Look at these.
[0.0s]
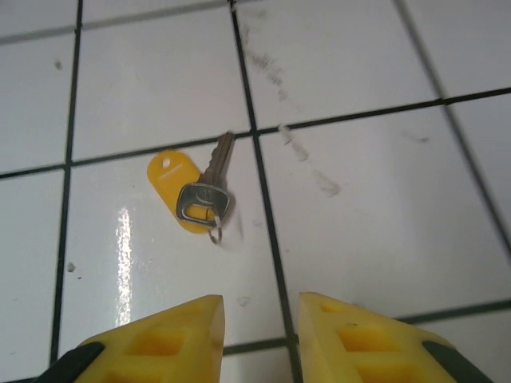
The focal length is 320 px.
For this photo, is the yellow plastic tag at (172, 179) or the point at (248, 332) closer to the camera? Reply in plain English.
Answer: Of the yellow plastic tag at (172, 179) and the point at (248, 332), the shallower in depth is the point at (248, 332).
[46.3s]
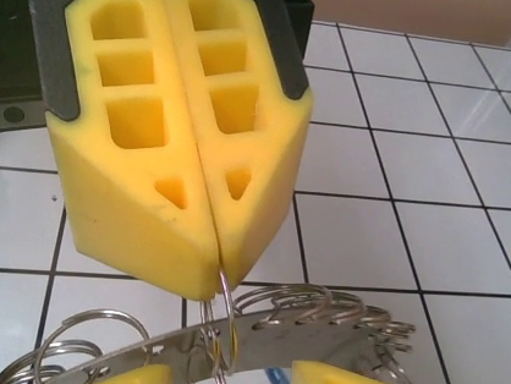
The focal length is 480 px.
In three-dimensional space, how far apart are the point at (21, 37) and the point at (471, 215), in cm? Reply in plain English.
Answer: Between the point at (21, 37) and the point at (471, 215), the distance is 46 cm.
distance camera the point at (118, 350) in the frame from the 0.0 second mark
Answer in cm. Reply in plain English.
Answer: The estimated depth of the point at (118, 350) in the frame from the 0.0 second mark from the camera is 6 cm.
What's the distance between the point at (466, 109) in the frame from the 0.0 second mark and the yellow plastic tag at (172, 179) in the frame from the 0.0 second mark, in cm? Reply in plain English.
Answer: The real-world distance between the point at (466, 109) in the frame from the 0.0 second mark and the yellow plastic tag at (172, 179) in the frame from the 0.0 second mark is approximately 15 cm.
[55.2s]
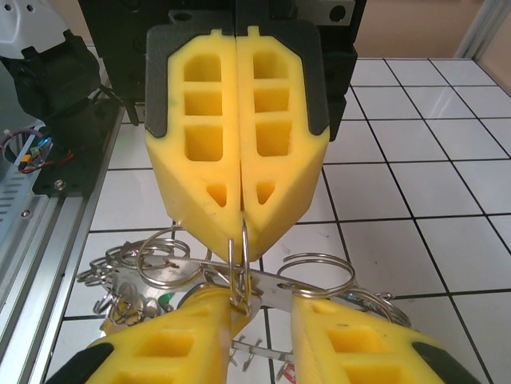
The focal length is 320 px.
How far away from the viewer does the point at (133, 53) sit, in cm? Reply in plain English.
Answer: The distance between the camera and the point at (133, 53) comes out to 12 cm.
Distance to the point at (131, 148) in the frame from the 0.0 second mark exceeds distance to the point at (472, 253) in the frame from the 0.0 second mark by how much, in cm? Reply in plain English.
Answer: The point at (131, 148) in the frame from the 0.0 second mark is farther from the camera than the point at (472, 253) in the frame from the 0.0 second mark by 3 cm.
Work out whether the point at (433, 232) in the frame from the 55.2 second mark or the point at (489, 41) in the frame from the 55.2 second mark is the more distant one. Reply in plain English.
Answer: Checking the point at (433, 232) in the frame from the 55.2 second mark against the point at (489, 41) in the frame from the 55.2 second mark, the farther from the camera turns out to be the point at (489, 41) in the frame from the 55.2 second mark.
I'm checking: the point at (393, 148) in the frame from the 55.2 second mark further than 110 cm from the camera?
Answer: No.
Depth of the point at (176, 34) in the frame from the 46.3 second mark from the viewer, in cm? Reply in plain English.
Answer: Seen from the camera, the point at (176, 34) in the frame from the 46.3 second mark lies at a depth of 9 cm.
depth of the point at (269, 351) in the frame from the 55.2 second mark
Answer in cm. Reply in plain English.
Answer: Measured from the camera, the point at (269, 351) in the frame from the 55.2 second mark is 29 cm away.
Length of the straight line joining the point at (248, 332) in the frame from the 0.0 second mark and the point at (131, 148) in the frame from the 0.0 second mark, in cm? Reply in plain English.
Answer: The straight-line distance between the point at (248, 332) in the frame from the 0.0 second mark and the point at (131, 148) in the frame from the 0.0 second mark is 11 cm.
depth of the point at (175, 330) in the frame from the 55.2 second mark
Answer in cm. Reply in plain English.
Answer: The point at (175, 330) in the frame from the 55.2 second mark appears at a camera distance of 7 cm.
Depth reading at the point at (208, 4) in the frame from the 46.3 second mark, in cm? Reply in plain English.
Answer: The distance from the camera to the point at (208, 4) in the frame from the 46.3 second mark is 10 cm.
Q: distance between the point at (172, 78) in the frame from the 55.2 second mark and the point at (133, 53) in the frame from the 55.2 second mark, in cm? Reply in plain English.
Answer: The 3D distance between the point at (172, 78) in the frame from the 55.2 second mark and the point at (133, 53) in the frame from the 55.2 second mark comes to 4 cm.
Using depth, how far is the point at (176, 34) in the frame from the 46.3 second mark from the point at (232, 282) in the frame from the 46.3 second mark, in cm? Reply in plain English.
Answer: A straight line from the point at (176, 34) in the frame from the 46.3 second mark to the point at (232, 282) in the frame from the 46.3 second mark would be 5 cm long.
